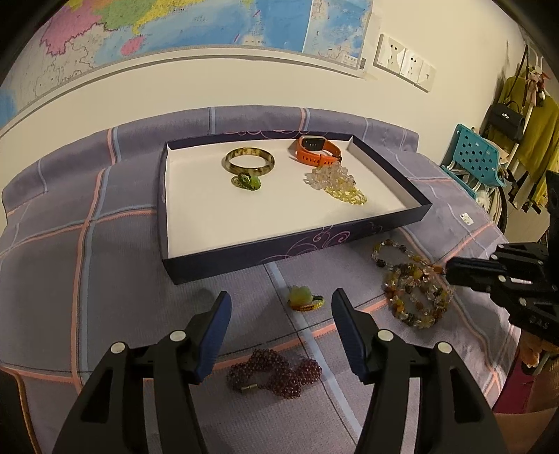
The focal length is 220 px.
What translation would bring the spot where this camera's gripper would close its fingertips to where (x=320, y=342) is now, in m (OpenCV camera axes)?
(0.028, 0.034, 0.003)

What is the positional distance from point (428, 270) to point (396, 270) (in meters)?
0.051

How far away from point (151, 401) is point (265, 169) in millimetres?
248

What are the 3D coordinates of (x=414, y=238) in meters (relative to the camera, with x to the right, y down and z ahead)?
(0.161, -0.003, 0.220)

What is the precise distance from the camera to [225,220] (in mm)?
190

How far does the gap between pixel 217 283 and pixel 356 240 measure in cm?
13.5

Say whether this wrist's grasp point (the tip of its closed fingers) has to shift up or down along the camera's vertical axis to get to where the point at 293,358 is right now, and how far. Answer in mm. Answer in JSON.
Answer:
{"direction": "down", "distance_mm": 41}

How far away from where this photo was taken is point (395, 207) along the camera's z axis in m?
0.252

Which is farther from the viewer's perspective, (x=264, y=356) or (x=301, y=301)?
(x=301, y=301)

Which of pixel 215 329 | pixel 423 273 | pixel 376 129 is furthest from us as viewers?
pixel 376 129

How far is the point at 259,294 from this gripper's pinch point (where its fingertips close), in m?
0.025

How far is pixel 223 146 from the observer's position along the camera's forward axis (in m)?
0.258

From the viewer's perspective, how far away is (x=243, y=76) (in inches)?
10.77

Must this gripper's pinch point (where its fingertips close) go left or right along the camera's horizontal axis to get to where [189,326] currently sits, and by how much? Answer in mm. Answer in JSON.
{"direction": "left", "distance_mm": 41}

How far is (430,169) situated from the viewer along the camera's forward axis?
39.0 centimetres

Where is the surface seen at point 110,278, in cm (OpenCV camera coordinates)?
(-13.7, 3.0, 13.1)

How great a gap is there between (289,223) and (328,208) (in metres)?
0.054

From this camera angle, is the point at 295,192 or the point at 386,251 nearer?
the point at 386,251

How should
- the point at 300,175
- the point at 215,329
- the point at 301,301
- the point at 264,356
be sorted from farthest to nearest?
the point at 300,175 → the point at 301,301 → the point at 264,356 → the point at 215,329

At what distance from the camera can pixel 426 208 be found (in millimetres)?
223

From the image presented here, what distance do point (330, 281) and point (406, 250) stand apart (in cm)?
10.7

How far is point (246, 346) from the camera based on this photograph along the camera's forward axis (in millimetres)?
124

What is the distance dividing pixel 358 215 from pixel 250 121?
242 millimetres

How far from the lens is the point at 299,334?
0.135m

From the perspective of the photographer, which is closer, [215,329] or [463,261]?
[215,329]

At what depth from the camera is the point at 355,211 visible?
230mm

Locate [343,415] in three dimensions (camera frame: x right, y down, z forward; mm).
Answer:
(41, 112, 99)
